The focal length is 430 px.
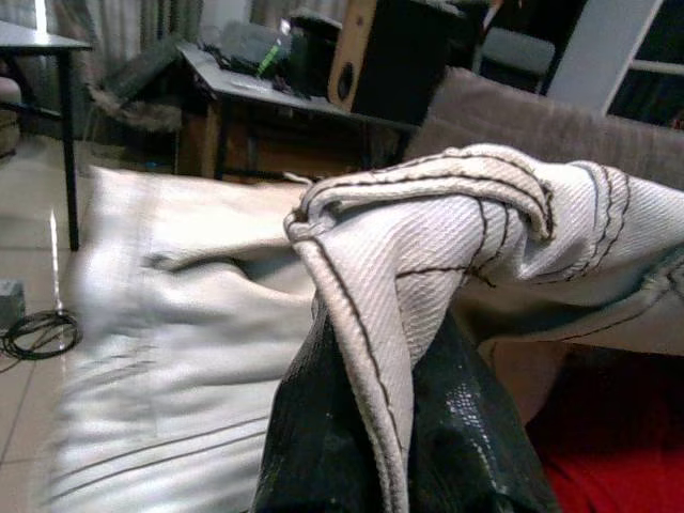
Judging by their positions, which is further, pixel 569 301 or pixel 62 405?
pixel 62 405

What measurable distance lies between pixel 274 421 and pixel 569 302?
0.236 feet

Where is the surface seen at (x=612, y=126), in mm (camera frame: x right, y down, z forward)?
(328, -153, 522)

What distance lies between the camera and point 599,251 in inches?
3.29

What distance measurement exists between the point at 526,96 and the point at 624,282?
0.533 m

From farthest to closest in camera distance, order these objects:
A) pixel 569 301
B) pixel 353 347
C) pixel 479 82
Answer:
pixel 479 82
pixel 569 301
pixel 353 347

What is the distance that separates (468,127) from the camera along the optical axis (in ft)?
1.843

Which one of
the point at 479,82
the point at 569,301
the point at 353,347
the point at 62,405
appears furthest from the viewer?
the point at 479,82

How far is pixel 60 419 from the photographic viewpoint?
0.538 ft

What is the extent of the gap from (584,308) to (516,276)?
1.41 inches

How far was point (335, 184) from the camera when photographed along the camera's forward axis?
0.210 feet

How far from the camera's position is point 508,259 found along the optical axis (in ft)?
0.234

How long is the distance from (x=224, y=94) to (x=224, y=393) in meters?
1.006

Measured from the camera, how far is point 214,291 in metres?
0.183

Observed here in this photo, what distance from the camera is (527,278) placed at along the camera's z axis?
78 mm

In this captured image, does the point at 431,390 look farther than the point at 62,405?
No

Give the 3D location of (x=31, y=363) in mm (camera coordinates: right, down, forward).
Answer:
(-728, 260, 1012)

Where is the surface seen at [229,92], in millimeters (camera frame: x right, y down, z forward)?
(-273, -388, 1041)

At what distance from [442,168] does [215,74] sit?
4.326 feet

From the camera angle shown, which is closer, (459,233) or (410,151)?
(459,233)

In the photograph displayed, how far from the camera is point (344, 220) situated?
0.203 feet

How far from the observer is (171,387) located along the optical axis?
0.166 metres

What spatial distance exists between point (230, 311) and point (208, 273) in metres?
0.022
